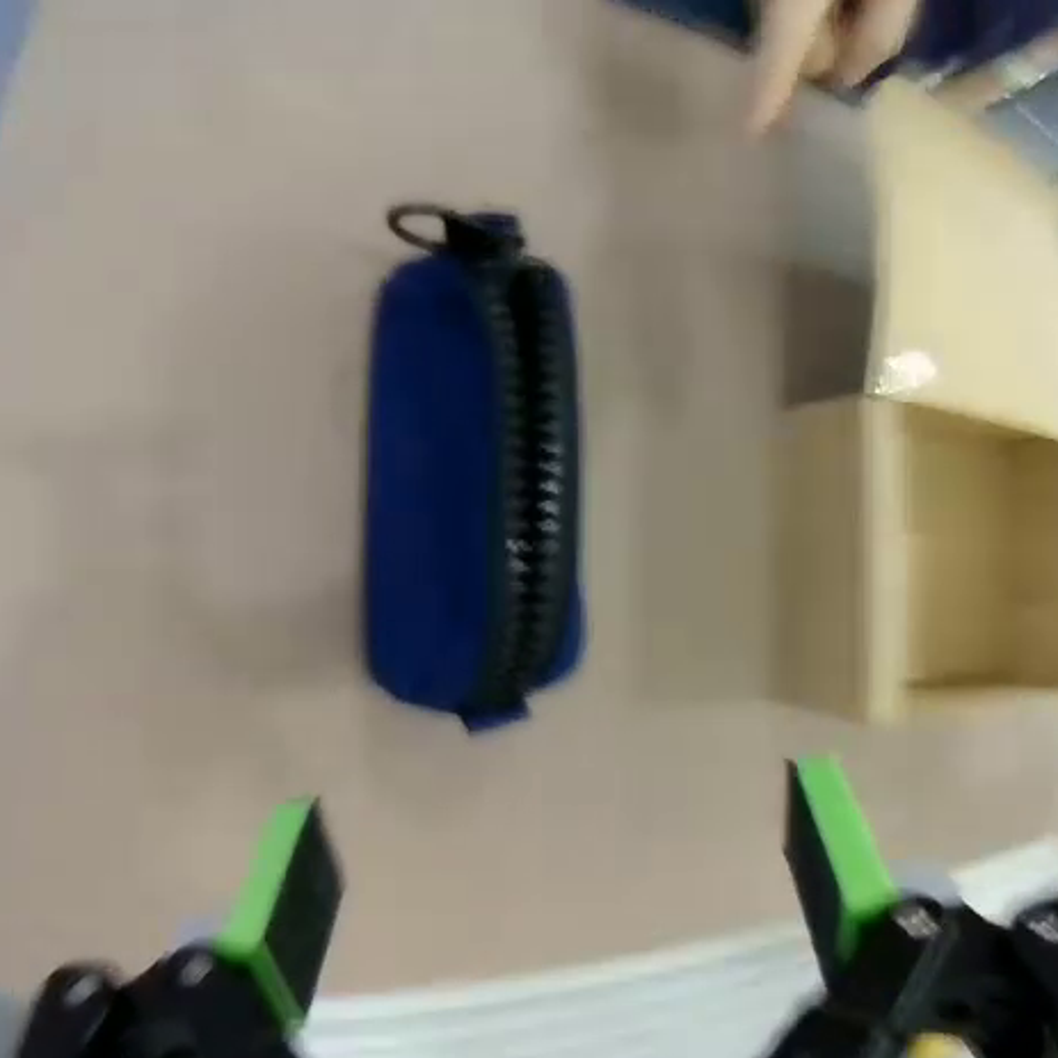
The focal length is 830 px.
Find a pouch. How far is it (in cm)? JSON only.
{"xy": [469, 490], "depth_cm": 32.9}
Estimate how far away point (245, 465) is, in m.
0.37
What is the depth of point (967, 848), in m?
0.60
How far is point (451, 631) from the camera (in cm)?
33.7
